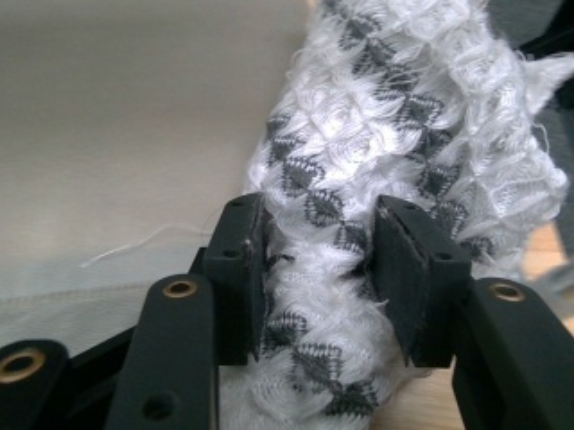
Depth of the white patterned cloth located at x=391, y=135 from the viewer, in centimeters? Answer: 9.7 cm
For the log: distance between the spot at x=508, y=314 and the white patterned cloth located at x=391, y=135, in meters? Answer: 0.051 m
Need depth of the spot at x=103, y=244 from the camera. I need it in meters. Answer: 0.122 m
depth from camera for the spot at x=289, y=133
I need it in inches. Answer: 3.9 in
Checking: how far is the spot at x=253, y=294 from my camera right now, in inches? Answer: 3.0 in
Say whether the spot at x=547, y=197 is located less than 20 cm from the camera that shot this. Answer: yes
